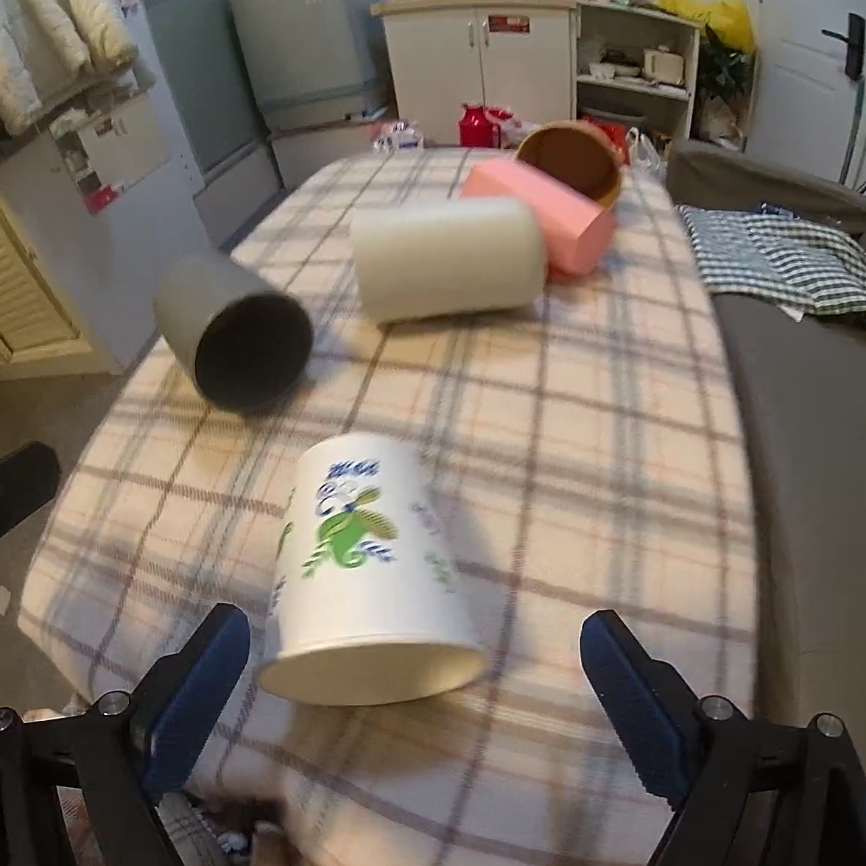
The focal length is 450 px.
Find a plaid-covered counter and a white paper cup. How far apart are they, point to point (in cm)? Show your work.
Plaid-covered counter: at (602, 434), depth: about 21.0 cm
White paper cup: at (370, 570), depth: about 12.2 cm
Offset across the image: about 11.5 cm
Depth offset = 21.0 - 12.2 = 8.8 cm
Straight-line distance = sqrt(offset across the image^2 + depth offset^2) = sqrt(11.5^2 + 8.8^2) = 14.5 cm
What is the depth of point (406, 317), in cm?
25.0
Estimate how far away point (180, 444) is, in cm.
24.2
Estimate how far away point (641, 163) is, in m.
1.220
